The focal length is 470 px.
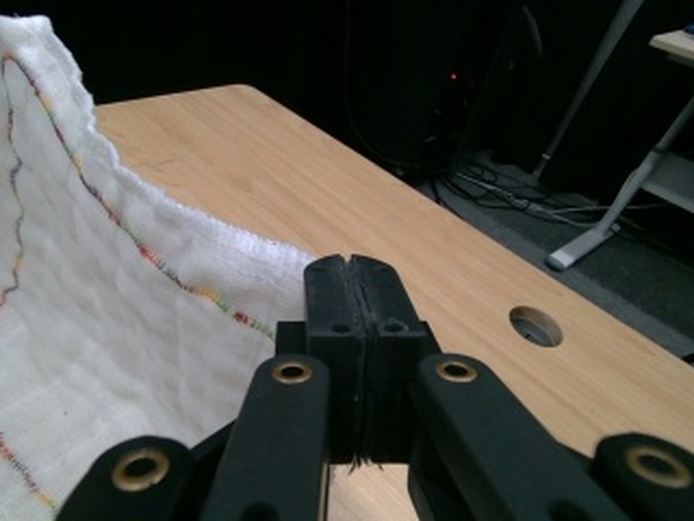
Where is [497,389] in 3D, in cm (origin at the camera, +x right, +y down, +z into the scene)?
(2.1, 1.8, 6.7)

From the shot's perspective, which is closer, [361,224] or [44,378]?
[44,378]

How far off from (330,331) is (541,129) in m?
2.376

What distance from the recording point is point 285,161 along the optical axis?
22.38 inches

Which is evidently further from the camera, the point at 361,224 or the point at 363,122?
the point at 363,122

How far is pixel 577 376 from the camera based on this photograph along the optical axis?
1.342 ft

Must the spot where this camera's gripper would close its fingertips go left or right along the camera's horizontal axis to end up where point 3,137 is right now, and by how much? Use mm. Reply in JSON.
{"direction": "left", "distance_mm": 178}

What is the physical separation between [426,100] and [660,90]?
35.98 inches

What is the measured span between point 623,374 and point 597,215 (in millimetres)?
1868

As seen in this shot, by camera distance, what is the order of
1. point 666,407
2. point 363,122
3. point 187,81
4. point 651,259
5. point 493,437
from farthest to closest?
point 651,259 → point 363,122 → point 187,81 → point 666,407 → point 493,437

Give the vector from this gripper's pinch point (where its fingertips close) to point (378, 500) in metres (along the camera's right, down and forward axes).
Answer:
(0.019, 0.138, 0.174)

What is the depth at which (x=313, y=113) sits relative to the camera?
1.596m

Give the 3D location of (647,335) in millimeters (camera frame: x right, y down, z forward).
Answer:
(945, 237, 1568)

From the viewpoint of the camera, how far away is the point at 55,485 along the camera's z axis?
0.774 ft

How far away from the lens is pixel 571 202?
218.1 cm

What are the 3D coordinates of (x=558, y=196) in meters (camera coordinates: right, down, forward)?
(0.947, -0.289, 2.207)

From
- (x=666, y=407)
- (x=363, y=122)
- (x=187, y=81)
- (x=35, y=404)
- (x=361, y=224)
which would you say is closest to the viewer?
(x=35, y=404)

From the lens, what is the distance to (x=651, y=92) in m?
1.858

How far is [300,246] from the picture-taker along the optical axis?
45.3 cm

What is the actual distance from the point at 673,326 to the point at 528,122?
1.059 meters

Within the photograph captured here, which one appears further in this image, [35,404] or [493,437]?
[35,404]

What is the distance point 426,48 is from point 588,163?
0.998 meters

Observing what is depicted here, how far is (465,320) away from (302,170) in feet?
0.861

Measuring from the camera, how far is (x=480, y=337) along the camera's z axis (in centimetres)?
41.7

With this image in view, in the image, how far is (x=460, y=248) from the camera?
0.514 meters

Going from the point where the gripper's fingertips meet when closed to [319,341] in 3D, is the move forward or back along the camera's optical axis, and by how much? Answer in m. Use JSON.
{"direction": "back", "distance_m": 0.037}

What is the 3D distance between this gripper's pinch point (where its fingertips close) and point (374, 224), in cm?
40.0
